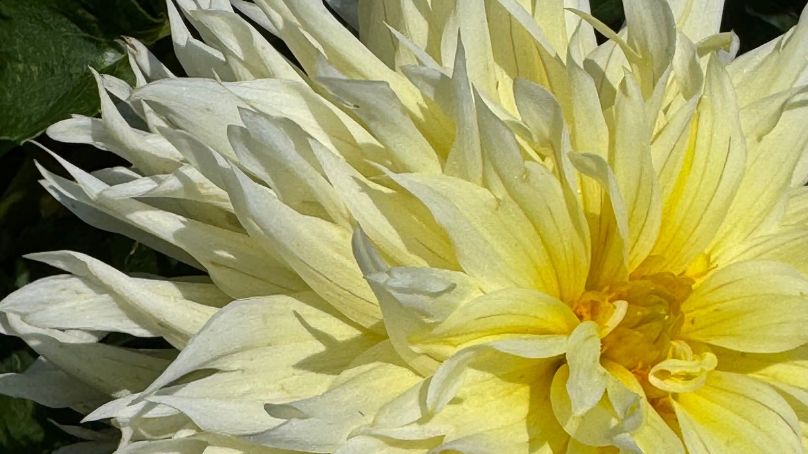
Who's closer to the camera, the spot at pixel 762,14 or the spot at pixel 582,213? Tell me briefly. the spot at pixel 582,213
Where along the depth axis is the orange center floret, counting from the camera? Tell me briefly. The camera is 16.9 inches from the orange center floret.
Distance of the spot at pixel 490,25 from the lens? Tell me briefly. The spot at pixel 490,25 sits about 16.9 inches away.
